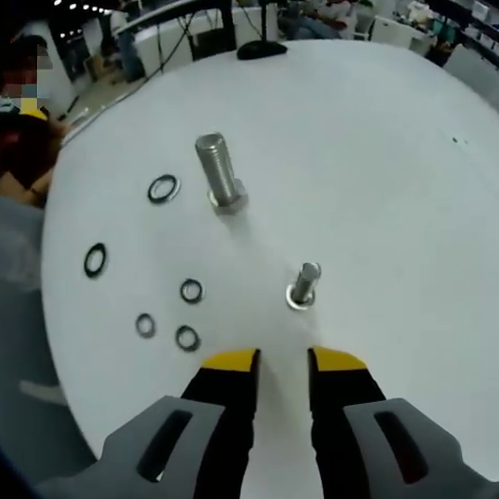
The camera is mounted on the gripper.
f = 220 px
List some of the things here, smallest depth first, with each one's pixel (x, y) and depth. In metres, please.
silver metal bolt: [211, 149], 0.120 m
silver metal bolt: [301, 294], 0.130 m

